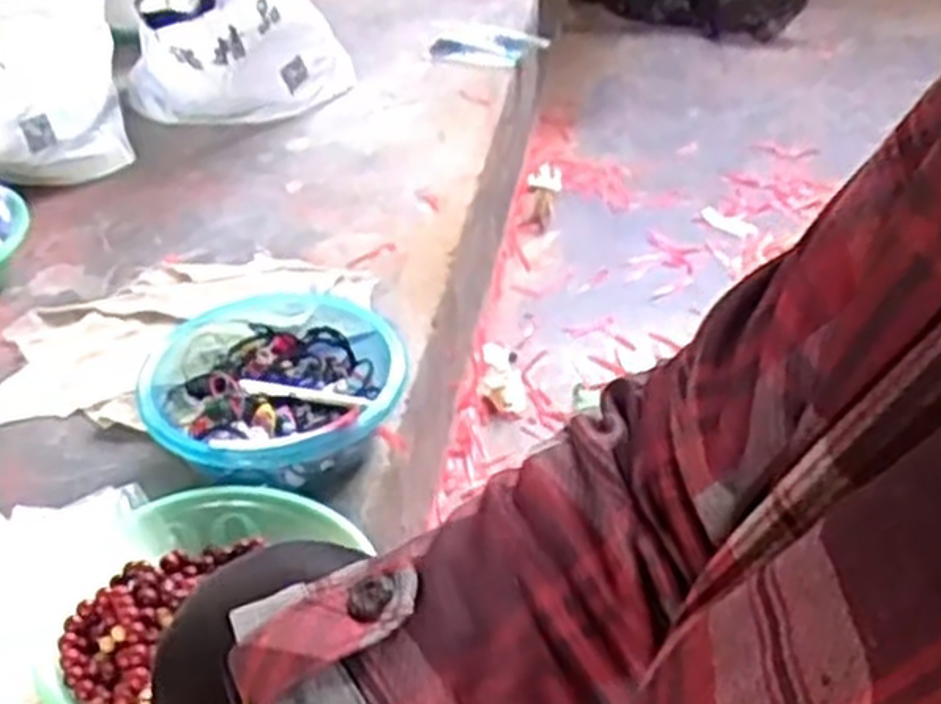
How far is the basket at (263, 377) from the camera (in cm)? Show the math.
Endpoints: (136, 389), (407, 389)
True span: about 24.0 cm
Span in the image = 407 - 136 = 271 px
Focal length: about 1110 px
Distance = focal length * true span / span in the image = 1110 * 24.0 / 271 = 98.3 cm
